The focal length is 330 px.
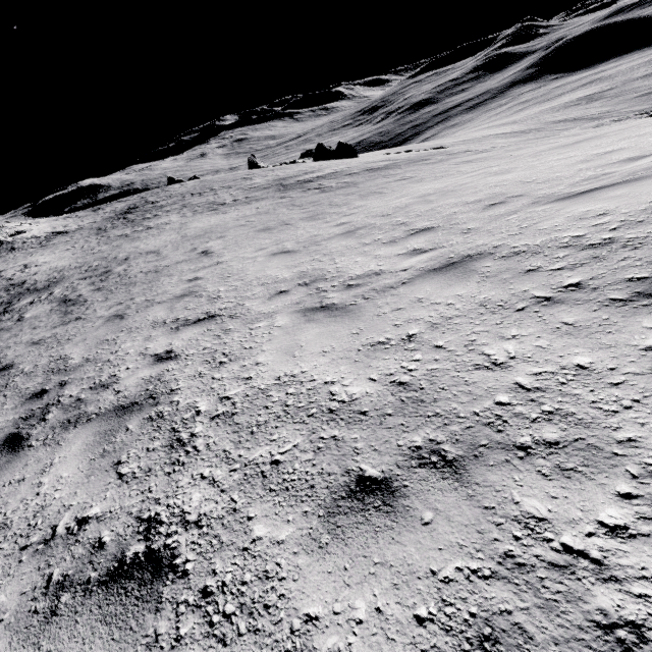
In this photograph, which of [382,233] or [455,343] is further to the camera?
[382,233]

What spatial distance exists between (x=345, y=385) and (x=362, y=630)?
1.48 meters

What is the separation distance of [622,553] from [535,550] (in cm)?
26

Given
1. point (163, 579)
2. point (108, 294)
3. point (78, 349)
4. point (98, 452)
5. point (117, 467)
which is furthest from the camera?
point (108, 294)

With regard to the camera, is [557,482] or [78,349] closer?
[557,482]

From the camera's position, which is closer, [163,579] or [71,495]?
[163,579]

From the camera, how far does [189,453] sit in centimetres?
255

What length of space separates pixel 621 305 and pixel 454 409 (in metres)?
1.41

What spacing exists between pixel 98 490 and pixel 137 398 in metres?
1.36

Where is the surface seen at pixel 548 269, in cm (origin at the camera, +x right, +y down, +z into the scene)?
(204, -52, 298)

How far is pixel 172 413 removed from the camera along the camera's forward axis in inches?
126

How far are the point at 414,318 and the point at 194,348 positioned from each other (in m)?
3.14

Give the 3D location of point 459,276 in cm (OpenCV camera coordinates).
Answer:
(149, -55, 362)

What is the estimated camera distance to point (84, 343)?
664 centimetres

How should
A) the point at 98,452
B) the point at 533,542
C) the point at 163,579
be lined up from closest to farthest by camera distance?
the point at 533,542
the point at 163,579
the point at 98,452

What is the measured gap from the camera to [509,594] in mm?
1148

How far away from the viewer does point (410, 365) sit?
250 cm

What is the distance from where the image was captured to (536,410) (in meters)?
1.74

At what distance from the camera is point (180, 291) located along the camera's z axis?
772 cm

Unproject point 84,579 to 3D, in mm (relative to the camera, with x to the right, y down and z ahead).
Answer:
(-1424, 1490, 1919)

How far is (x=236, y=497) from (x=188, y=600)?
0.52m

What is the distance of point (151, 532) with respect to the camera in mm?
2025

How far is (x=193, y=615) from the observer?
4.95 feet
